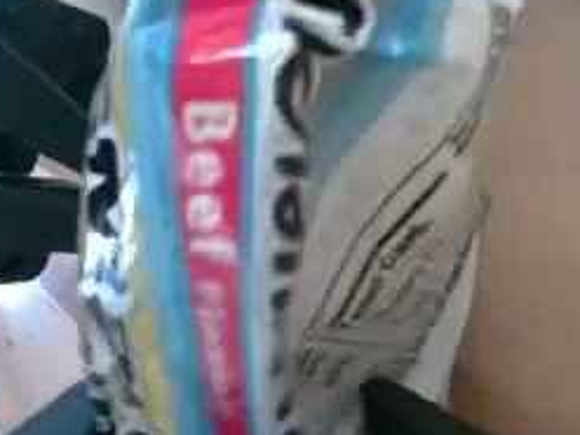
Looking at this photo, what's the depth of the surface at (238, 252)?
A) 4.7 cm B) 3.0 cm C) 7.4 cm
C
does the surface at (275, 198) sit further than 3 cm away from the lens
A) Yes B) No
A
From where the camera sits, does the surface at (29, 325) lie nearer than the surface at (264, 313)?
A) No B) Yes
A
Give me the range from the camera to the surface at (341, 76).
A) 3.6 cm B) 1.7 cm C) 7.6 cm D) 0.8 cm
C
